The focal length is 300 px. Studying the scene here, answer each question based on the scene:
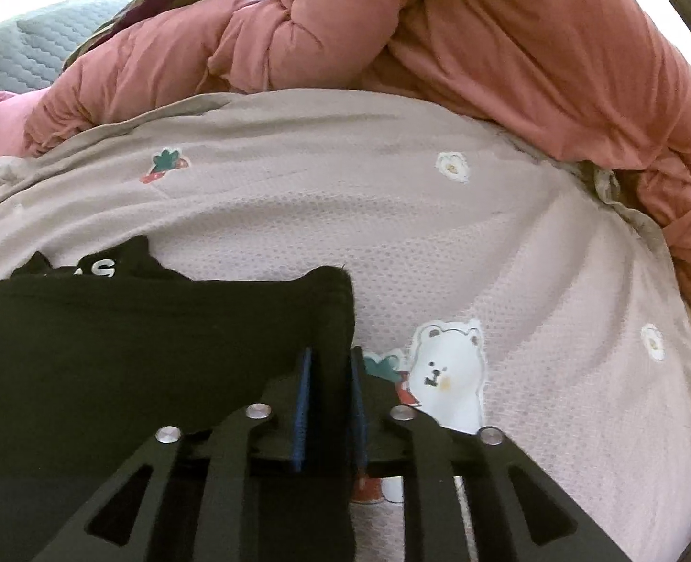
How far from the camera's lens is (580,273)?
0.17 metres

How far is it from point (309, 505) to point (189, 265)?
0.15m

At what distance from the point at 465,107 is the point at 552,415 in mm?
342

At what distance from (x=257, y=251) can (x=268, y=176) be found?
0.279 feet

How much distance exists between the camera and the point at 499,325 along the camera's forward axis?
143 mm

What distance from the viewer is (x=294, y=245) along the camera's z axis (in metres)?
0.17

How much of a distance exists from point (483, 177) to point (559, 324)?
0.15 meters

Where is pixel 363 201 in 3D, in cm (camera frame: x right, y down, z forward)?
(1.3, -5.6, 20.4)

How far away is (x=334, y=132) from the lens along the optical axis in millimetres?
275

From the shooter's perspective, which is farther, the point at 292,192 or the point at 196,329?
the point at 292,192

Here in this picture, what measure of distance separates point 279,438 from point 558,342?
0.510ft

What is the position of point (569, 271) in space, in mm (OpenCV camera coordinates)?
(164, -7, 169)

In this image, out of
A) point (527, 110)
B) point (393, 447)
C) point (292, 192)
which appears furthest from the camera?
point (527, 110)

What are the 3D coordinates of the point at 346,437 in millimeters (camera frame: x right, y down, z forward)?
(1, 54, 91)

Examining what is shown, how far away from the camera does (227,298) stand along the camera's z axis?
0.458 ft

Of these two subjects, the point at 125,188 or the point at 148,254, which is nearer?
the point at 148,254

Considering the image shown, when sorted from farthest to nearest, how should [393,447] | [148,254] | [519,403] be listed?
[148,254], [519,403], [393,447]

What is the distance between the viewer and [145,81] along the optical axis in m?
0.26

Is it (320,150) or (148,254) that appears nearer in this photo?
(148,254)

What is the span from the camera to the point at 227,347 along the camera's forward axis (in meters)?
0.12

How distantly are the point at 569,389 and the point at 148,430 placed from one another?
0.665ft

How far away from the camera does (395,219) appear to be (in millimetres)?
196

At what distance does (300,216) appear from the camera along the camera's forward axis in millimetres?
190
